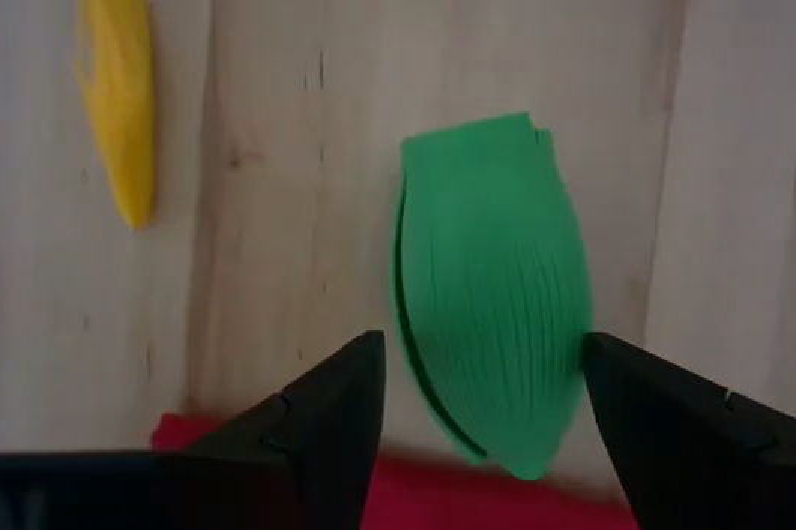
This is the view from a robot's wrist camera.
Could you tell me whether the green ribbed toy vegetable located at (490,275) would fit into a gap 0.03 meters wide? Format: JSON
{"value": false}

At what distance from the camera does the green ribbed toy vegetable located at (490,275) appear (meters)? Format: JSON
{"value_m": 0.107}

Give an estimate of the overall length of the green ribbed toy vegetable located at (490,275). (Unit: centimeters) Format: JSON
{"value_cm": 8.7}

